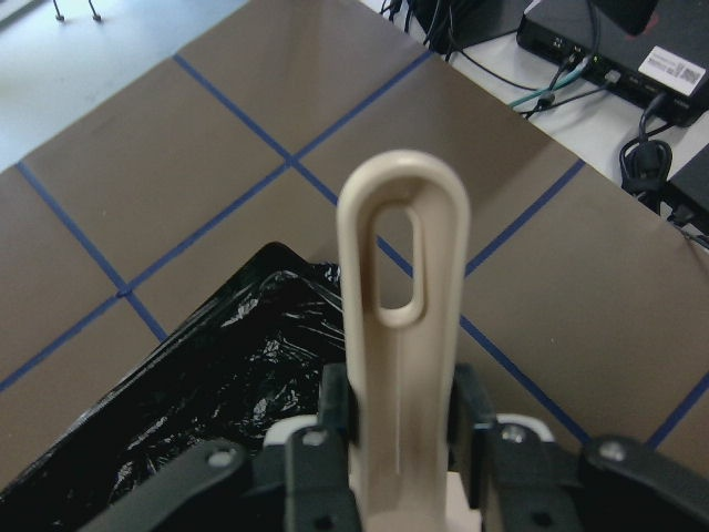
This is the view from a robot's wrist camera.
Of the point at (x=186, y=124) and the point at (x=397, y=427), the lower depth value goes to the point at (x=397, y=427).
Of the point at (x=675, y=311) and the point at (x=93, y=75), the lower depth value goes to the point at (x=675, y=311).
In this image, the depth of the point at (x=93, y=376) is roughly 0.53 m.
Along the camera's viewing axis, the point at (x=610, y=241) is 0.55 m out.
The camera is separated from the point at (x=548, y=387) by 0.50 m.
